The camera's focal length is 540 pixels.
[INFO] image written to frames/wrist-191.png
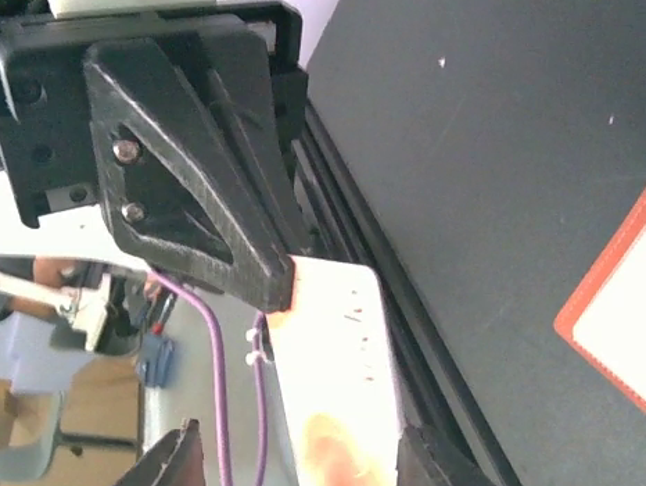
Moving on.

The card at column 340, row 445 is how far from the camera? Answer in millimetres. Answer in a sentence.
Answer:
The card at column 340, row 445 has a depth from the camera of 119 millimeters.
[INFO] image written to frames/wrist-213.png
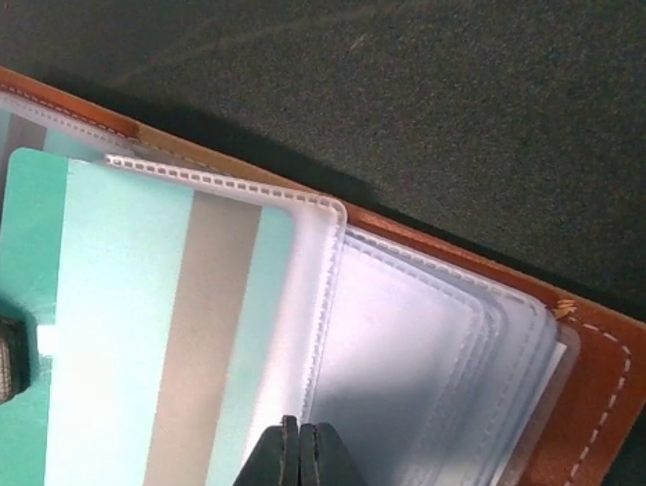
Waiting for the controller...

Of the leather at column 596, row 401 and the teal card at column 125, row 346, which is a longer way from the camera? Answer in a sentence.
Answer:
Comparing how far the leather at column 596, row 401 and the teal card at column 125, row 346 are from the camera, the farther is the teal card.
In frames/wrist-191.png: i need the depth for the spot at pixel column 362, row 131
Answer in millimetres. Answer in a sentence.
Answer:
From where the picture was taken, the spot at pixel column 362, row 131 is about 470 millimeters away.
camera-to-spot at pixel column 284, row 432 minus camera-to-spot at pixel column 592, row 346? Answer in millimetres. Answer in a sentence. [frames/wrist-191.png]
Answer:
The difference in camera distance, the spot at pixel column 284, row 432 minus the spot at pixel column 592, row 346, is 218 millimeters.
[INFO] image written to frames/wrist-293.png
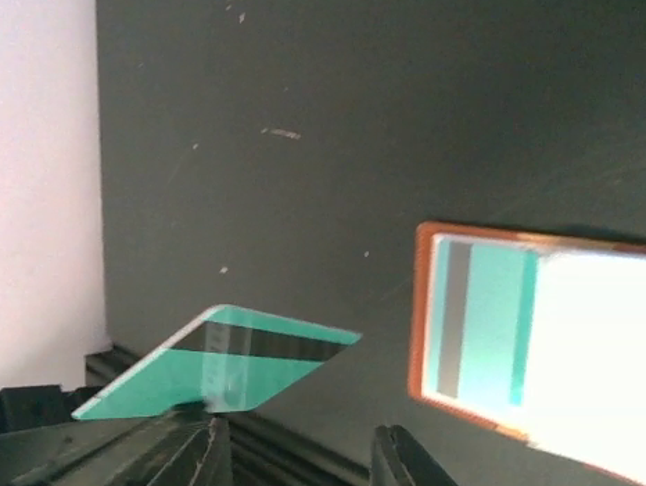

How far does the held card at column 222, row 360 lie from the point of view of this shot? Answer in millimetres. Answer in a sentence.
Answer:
In camera coordinates, the held card at column 222, row 360 has a depth of 150 millimeters.
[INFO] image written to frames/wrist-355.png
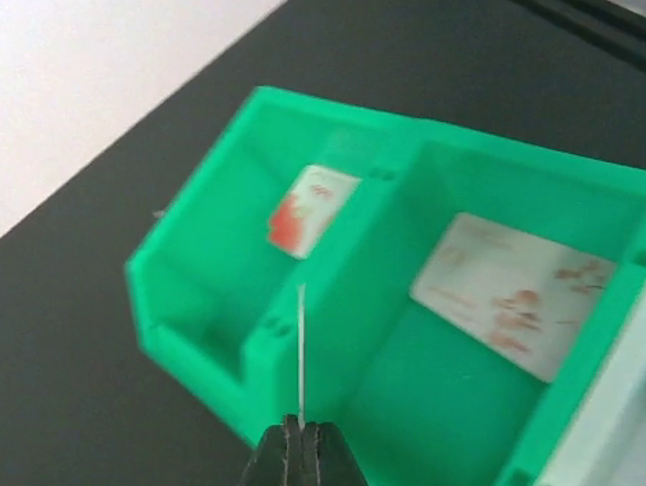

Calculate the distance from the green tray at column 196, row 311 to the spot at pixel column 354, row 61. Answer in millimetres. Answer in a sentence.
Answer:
distance from the green tray at column 196, row 311 to the spot at pixel column 354, row 61 is roughly 239 millimeters
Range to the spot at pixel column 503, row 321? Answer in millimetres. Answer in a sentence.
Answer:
The range from the camera to the spot at pixel column 503, row 321 is 273 millimeters.
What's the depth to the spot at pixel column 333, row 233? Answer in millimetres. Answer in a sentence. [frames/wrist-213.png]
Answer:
The spot at pixel column 333, row 233 has a depth from the camera of 90 millimeters.
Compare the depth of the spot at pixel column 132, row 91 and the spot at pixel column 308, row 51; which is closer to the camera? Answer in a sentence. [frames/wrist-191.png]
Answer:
In the comparison between the spot at pixel column 132, row 91 and the spot at pixel column 308, row 51, the closer to the camera is the spot at pixel column 132, row 91.
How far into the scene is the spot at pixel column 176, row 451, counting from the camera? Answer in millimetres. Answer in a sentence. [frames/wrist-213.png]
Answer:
The spot at pixel column 176, row 451 sits 100 millimeters from the camera.
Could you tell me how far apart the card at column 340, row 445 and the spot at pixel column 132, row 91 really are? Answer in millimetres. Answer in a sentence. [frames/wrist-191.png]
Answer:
The card at column 340, row 445 and the spot at pixel column 132, row 91 are 97 millimeters apart.
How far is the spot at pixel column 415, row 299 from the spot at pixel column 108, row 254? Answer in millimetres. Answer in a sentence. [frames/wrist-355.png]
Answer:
The distance separating the spot at pixel column 415, row 299 and the spot at pixel column 108, row 254 is roughly 284 millimeters.
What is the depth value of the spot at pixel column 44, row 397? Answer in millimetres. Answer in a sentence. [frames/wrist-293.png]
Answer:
Seen from the camera, the spot at pixel column 44, row 397 lies at a depth of 224 millimeters.
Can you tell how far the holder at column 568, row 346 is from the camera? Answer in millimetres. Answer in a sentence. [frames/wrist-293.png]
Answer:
Relative to the camera, the holder at column 568, row 346 sits at a depth of 255 millimeters.
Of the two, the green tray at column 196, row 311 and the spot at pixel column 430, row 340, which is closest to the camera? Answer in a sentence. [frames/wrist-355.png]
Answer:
Looking at the green tray at column 196, row 311 and the spot at pixel column 430, row 340, what sits nearer the lens is the spot at pixel column 430, row 340.
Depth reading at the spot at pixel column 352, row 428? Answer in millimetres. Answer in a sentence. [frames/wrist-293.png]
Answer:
The camera is separated from the spot at pixel column 352, row 428 by 365 millimeters.
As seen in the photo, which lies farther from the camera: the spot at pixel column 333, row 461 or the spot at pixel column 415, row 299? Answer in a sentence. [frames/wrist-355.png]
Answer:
In terms of distance to the camera, between the spot at pixel column 333, row 461 and the spot at pixel column 415, row 299 the larger belongs to the spot at pixel column 415, row 299.
